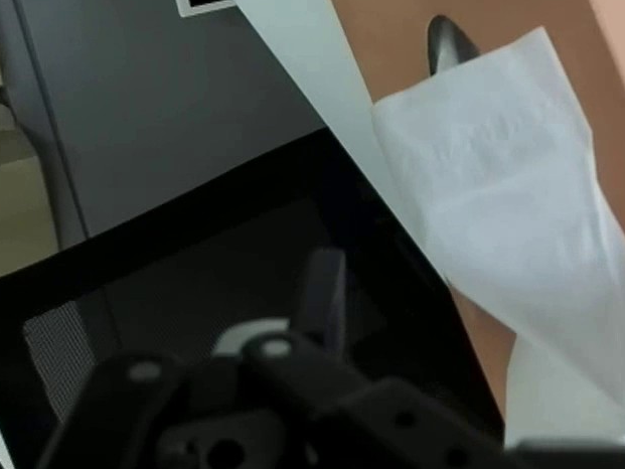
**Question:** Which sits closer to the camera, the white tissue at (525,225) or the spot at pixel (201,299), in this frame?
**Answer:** I'd say the white tissue at (525,225).

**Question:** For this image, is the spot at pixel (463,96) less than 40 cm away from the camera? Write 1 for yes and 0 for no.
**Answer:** 1

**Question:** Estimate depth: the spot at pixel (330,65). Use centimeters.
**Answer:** I'd estimate 52.8 cm.

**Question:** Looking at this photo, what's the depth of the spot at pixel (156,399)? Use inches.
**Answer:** It's 4.2 in away.

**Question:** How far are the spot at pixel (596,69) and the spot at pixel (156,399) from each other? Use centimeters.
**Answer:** 14.2 cm

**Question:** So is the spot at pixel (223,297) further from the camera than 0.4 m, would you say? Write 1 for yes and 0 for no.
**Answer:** 1

